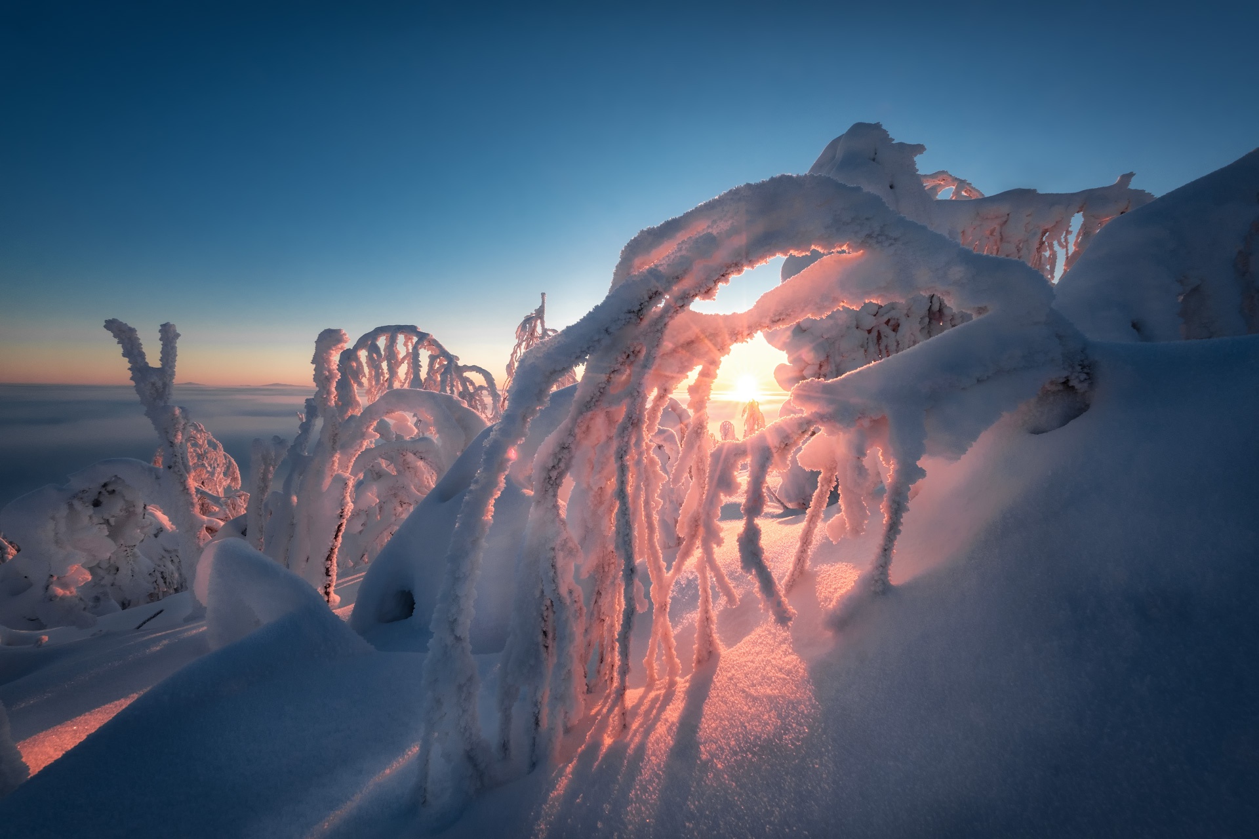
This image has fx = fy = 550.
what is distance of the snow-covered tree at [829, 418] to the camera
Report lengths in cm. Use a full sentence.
The range from the camera to the snow-covered tree at [829, 418] is 153.7 centimetres.
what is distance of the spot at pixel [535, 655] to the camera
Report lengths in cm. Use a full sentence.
The range from the camera to the spot at pixel [535, 655] is 155.8 centimetres.
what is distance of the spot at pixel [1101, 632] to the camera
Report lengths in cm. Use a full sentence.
The range from the camera to the spot at pixel [1101, 632] is 116.5 centimetres.
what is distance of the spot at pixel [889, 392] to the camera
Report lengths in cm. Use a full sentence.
The range from the camera to the spot at pixel [889, 392] is 150.5 centimetres.
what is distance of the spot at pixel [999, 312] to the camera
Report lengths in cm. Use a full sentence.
The range from the camera to the spot at pixel [999, 312] is 151.4 centimetres.
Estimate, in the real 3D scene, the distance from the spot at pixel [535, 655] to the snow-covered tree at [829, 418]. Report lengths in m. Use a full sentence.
As the crow flies, the spot at pixel [535, 655] to the snow-covered tree at [829, 418] is 1.064 metres.
